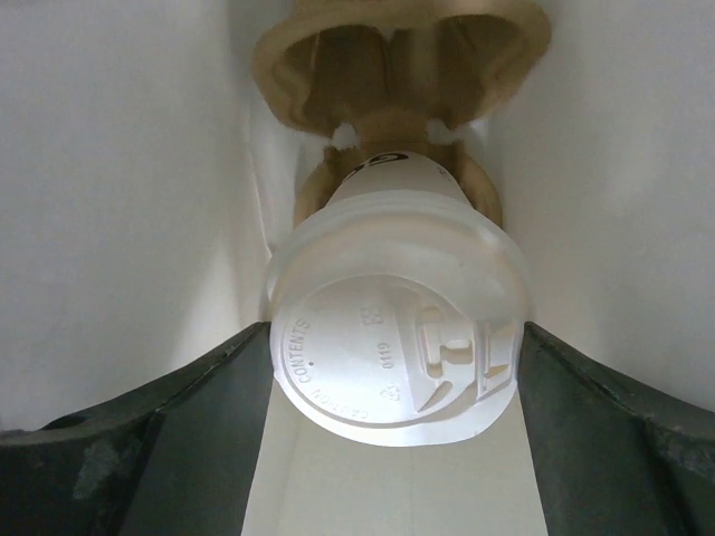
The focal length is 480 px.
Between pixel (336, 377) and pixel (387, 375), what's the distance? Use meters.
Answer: 0.015m or so.
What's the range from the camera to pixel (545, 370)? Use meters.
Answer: Roughly 0.116m from the viewpoint.
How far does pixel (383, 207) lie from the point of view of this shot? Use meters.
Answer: 0.132m.
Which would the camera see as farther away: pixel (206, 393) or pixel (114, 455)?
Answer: Pixel (206, 393) is further.
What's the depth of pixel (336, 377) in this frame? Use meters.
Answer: It's roughly 0.140m from the lens.
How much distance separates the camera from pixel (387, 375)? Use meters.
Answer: Around 0.140m.
